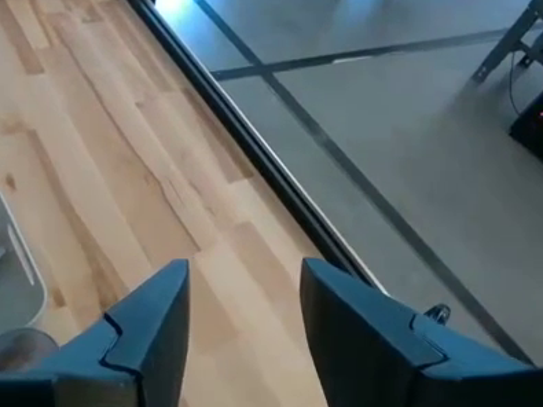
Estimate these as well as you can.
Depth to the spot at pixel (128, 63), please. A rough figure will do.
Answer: 2 feet
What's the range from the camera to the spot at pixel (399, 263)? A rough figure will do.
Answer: 6 feet
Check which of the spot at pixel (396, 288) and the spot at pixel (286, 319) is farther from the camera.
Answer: the spot at pixel (396, 288)
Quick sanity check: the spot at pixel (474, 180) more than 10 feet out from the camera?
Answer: no
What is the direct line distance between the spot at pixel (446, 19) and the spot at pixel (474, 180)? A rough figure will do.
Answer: 5 feet
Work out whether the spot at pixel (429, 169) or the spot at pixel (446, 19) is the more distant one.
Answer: the spot at pixel (446, 19)
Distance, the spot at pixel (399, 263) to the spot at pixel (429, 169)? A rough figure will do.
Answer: 2 feet
